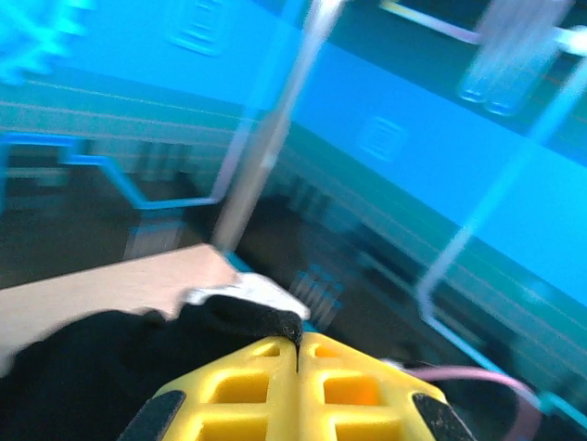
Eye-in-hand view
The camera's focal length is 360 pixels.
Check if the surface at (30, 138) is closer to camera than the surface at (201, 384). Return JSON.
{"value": false}
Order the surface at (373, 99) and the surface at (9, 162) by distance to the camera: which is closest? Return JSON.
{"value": "surface at (9, 162)"}
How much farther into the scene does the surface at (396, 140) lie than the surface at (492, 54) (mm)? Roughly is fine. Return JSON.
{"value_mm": 118}
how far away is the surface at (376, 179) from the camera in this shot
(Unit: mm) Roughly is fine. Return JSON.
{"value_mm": 775}
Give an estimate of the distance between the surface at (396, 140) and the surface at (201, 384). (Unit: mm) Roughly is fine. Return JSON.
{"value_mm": 739}
